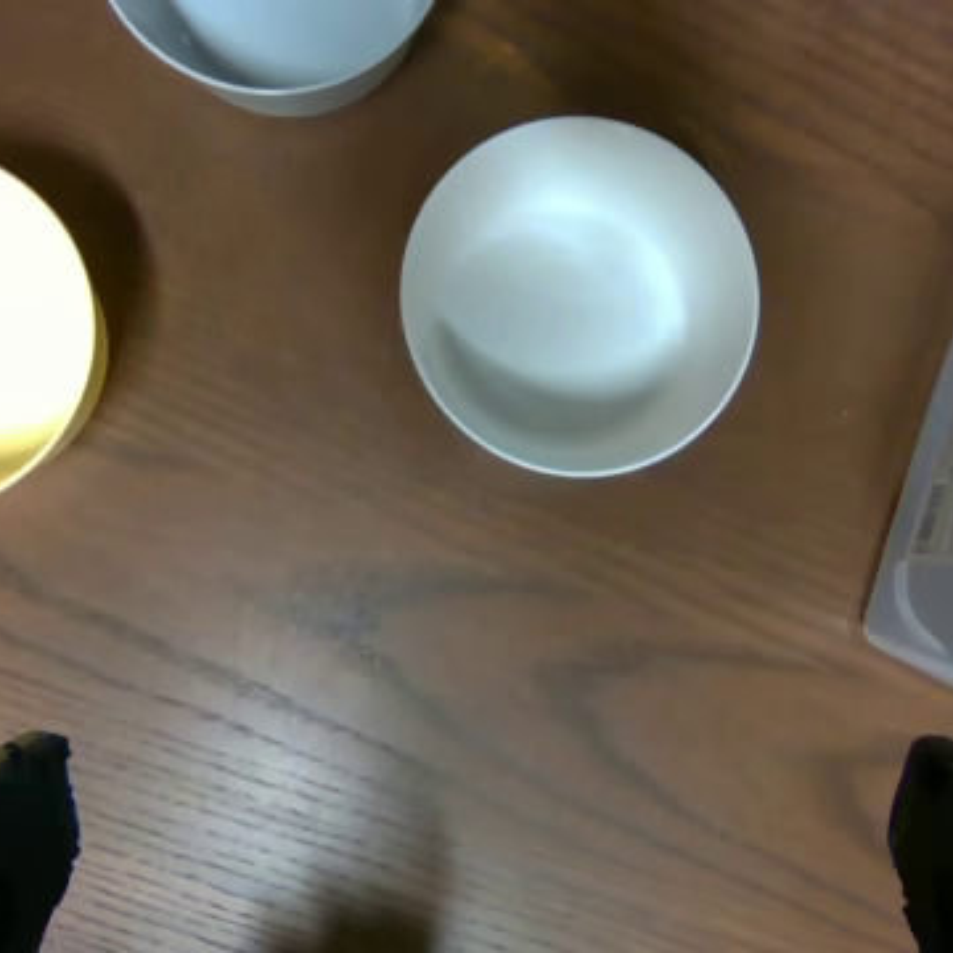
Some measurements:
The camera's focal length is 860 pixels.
Gust hitting the white cup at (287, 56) on its outward-facing side: would it move left or right in the photo?
A: left
B: right
B
In the camera image, which side of the white cup, right or left, is the one nearer the gripper?
A: left
B: right
B
